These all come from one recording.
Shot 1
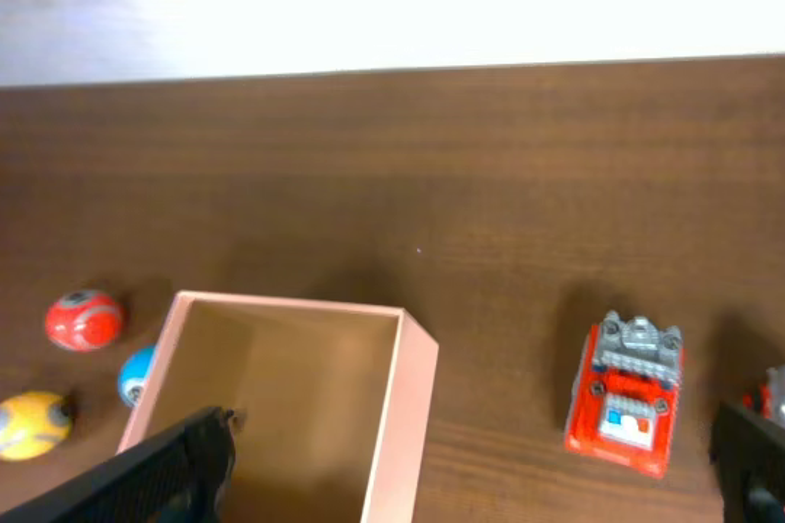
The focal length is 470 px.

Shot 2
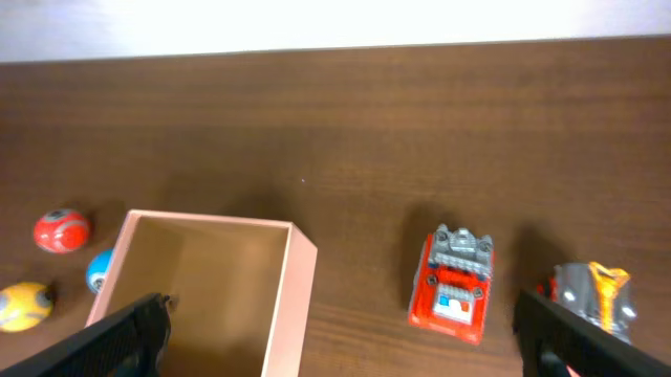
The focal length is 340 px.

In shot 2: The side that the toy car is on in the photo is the right.
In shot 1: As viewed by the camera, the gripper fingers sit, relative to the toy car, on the left.
